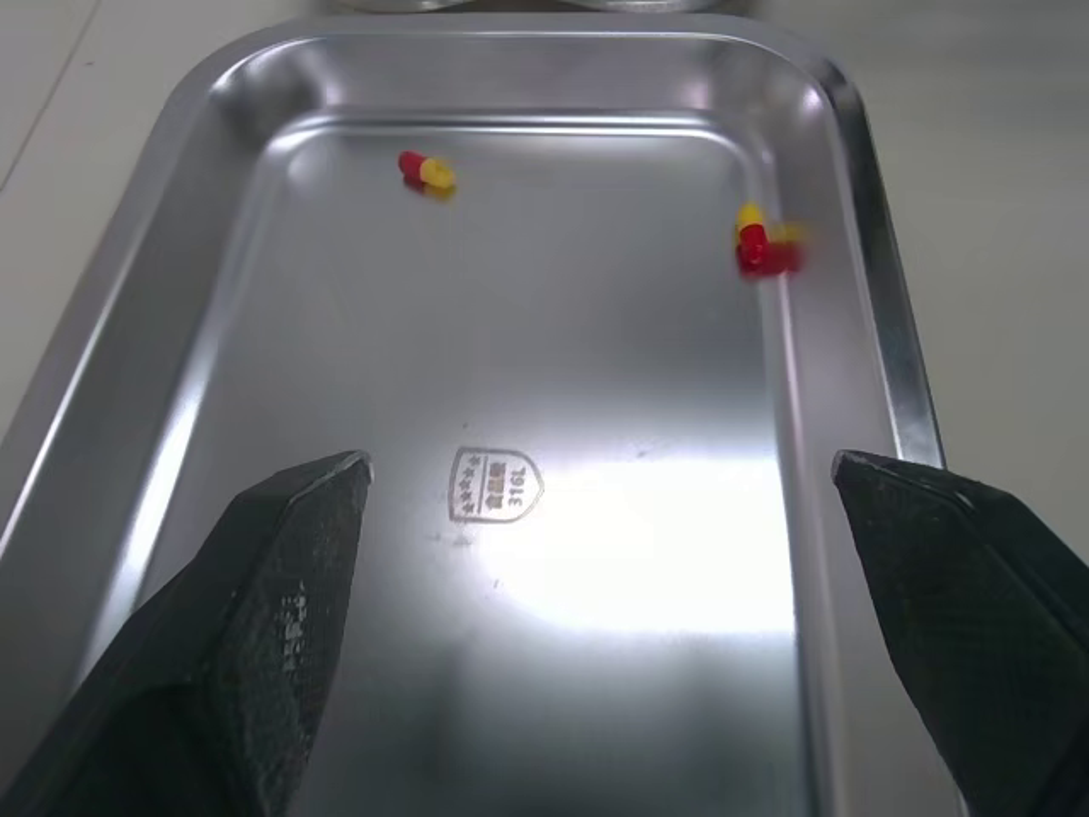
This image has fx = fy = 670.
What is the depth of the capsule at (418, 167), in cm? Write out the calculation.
Actual size ≈ 2.0 cm
Edges: (399, 162), (454, 178)
Size in pixels = √((454 − 399)² + (178 − 162)²) = 57 px
Depth = focal length × actual size ÷ size in pixels = 670 × 2.0 ÷ 57 = 23.5 cm
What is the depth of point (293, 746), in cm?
6.9
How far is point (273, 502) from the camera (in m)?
0.07
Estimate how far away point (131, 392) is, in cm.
16.7
